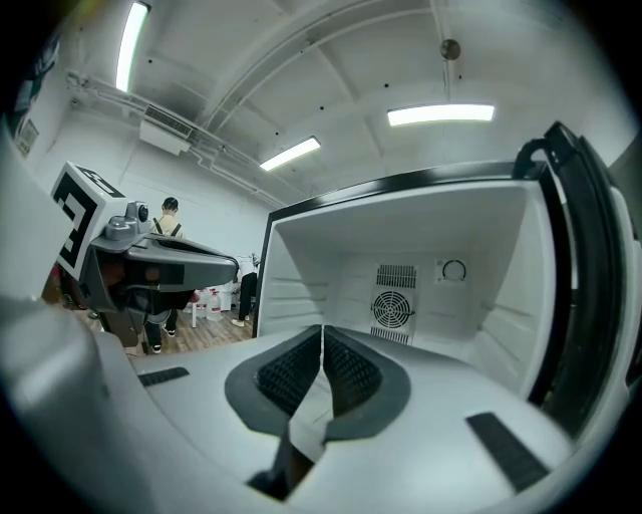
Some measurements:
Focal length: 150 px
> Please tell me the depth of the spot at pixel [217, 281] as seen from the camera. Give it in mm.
The distance between the lens and the spot at pixel [217, 281] is 126 mm.
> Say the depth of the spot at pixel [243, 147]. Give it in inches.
The distance from the camera to the spot at pixel [243, 147] is 106.3 in.
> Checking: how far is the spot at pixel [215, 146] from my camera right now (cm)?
The distance between the lens and the spot at pixel [215, 146] is 215.8 cm.
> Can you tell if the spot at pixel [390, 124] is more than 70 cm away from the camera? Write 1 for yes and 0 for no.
1
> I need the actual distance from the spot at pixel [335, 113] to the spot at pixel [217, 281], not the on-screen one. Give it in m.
The spot at pixel [335, 113] and the spot at pixel [217, 281] are 3.029 m apart.
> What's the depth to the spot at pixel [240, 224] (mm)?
In this image, the depth of the spot at pixel [240, 224] is roughly 3377 mm.
